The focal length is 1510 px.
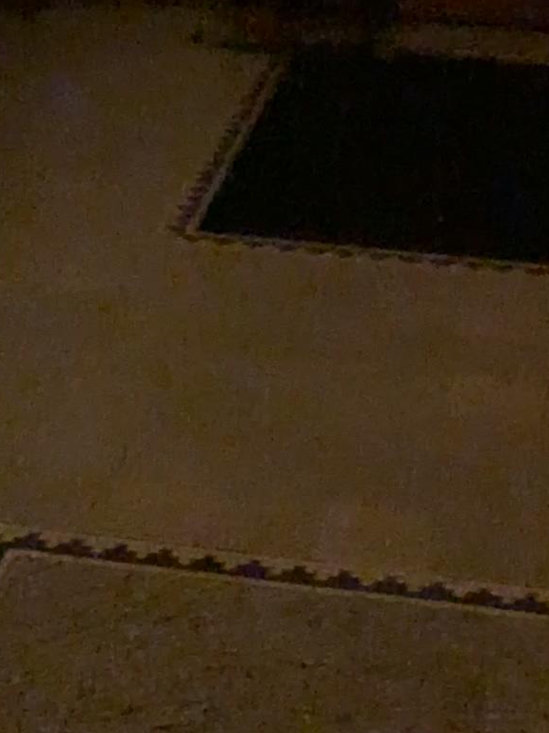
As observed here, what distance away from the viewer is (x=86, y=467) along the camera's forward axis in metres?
2.85

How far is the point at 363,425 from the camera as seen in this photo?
10.1 feet

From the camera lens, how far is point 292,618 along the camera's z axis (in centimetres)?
244

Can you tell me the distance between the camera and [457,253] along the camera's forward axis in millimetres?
3943

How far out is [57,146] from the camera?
4.54m

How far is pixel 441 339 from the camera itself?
137 inches

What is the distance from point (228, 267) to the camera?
148 inches

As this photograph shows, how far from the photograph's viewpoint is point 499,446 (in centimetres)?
301
